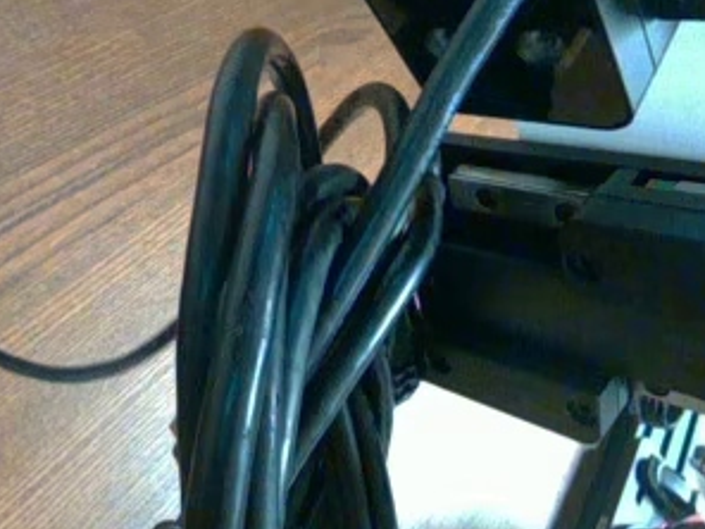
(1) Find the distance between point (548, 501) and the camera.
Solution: 48.9cm
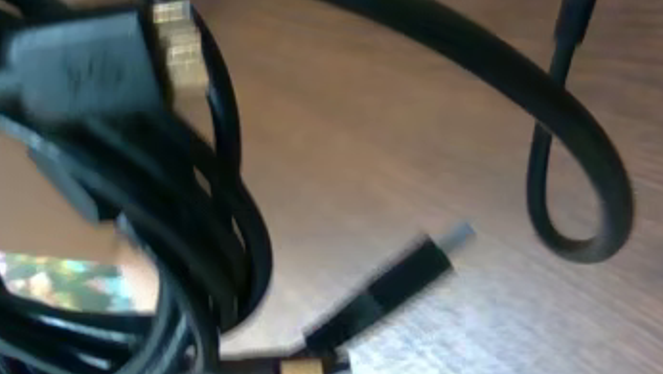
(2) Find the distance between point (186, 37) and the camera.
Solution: 9.3cm
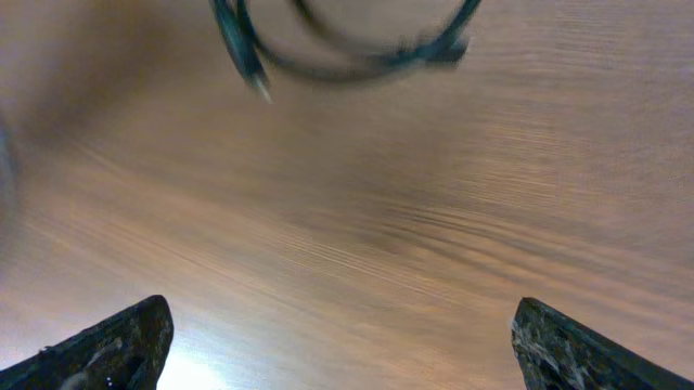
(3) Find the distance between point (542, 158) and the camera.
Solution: 25.4cm
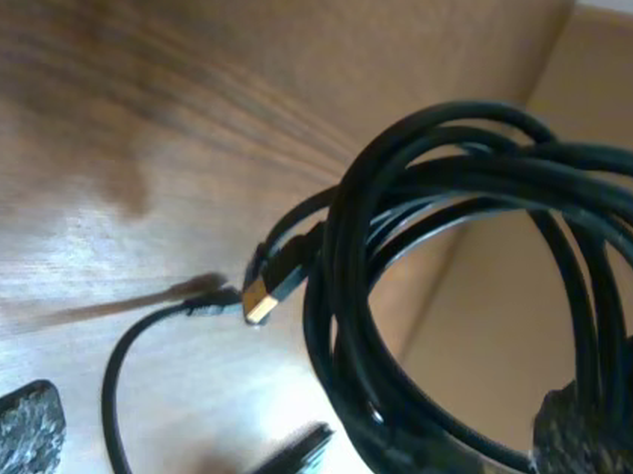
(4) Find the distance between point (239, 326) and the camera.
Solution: 32.8cm
